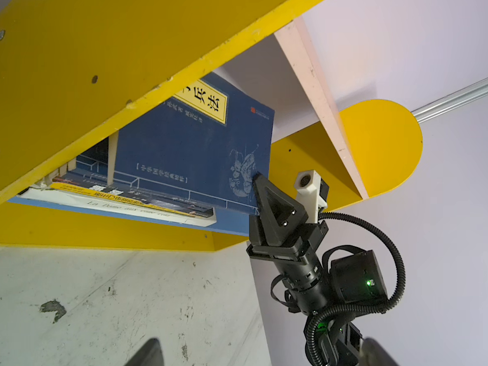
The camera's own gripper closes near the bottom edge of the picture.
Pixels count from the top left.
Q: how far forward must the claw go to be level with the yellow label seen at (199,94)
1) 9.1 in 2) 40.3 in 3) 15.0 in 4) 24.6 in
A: 1)
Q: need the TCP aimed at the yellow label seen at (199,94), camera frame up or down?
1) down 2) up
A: 2)
